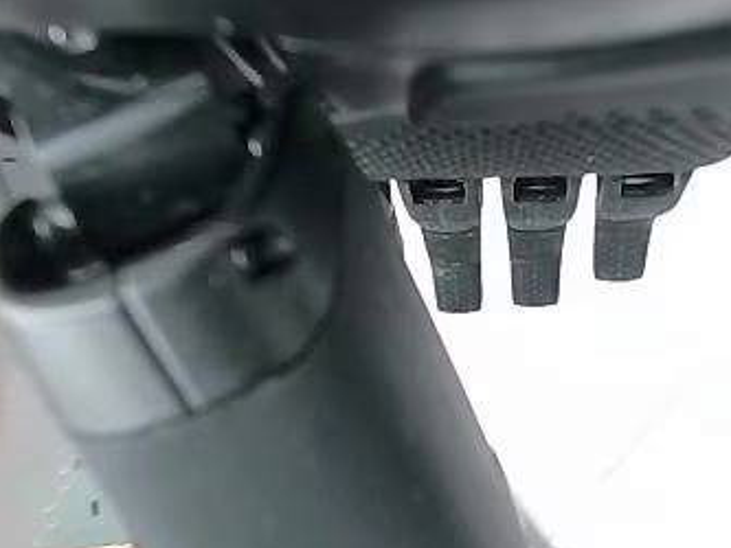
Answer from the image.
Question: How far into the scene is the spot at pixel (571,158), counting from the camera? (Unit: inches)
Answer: 3.3 inches

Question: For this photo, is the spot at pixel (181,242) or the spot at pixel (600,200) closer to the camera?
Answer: the spot at pixel (181,242)

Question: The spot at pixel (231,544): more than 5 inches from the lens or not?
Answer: nope

